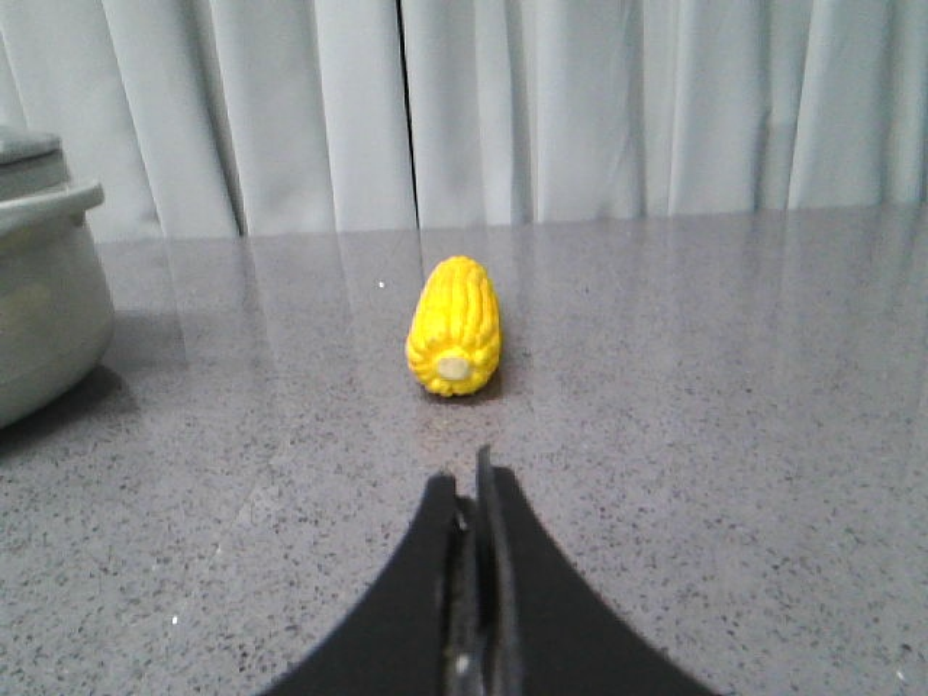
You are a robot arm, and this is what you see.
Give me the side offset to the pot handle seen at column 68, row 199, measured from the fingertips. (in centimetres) Probably 19.2 centimetres left.
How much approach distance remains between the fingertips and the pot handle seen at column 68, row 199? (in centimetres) Still 24.6 centimetres.
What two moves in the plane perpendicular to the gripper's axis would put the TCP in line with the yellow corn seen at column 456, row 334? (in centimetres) The gripper should go 0.7 centimetres left and 6.0 centimetres down.
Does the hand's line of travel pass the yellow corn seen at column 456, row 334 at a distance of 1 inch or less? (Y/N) N
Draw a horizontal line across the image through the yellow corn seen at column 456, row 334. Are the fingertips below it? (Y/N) Y.
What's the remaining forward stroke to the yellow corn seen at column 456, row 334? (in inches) The yellow corn seen at column 456, row 334 is 9.8 inches ahead.
